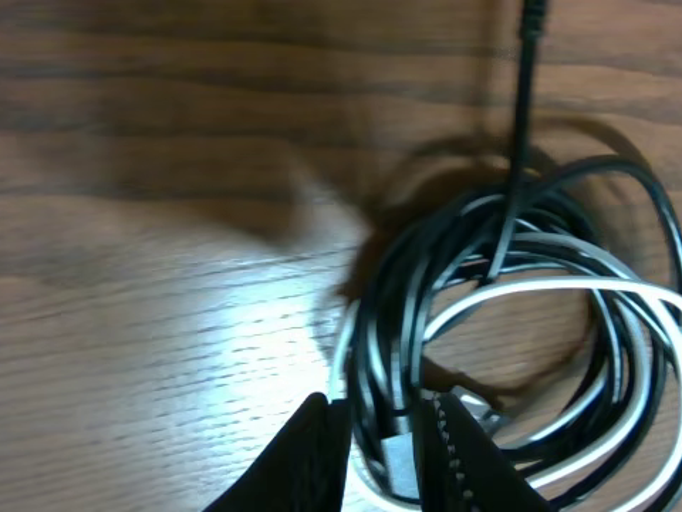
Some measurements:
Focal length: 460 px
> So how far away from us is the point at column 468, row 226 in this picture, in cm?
11 cm from the camera.
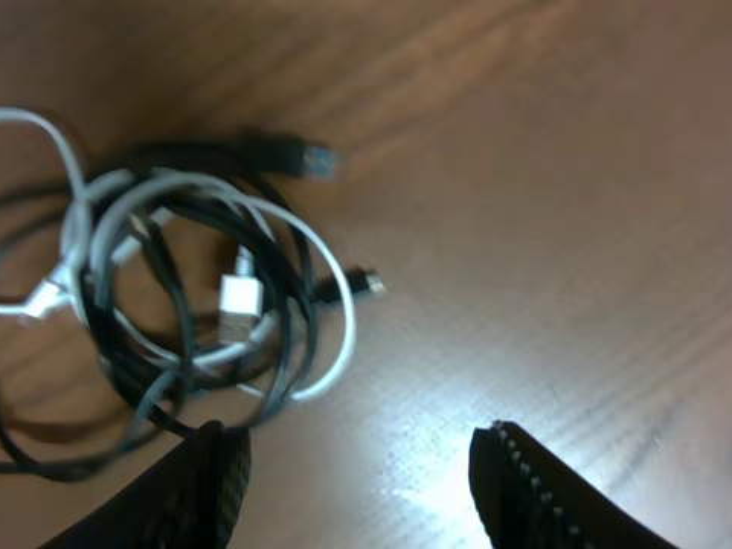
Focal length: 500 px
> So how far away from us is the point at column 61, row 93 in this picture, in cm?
21 cm from the camera.
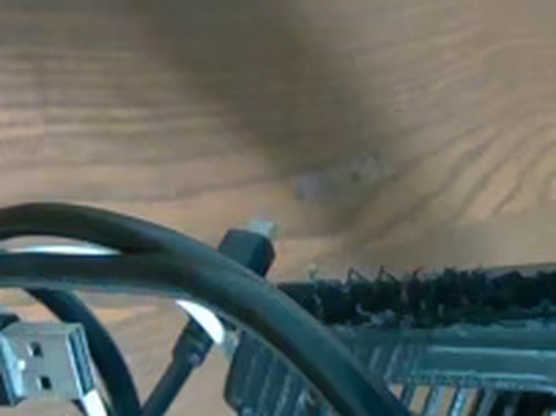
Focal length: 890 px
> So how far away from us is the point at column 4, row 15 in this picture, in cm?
38 cm from the camera.
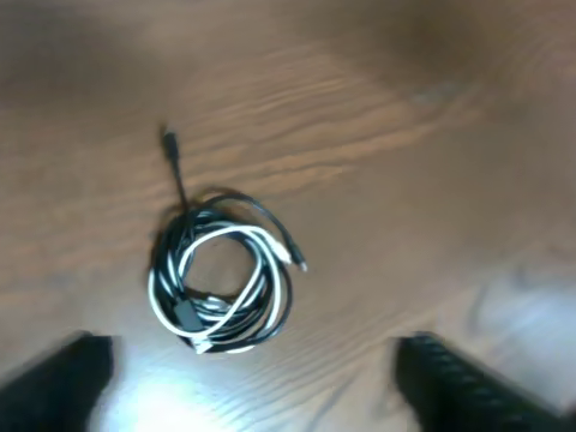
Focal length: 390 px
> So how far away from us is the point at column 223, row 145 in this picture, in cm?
33 cm from the camera.
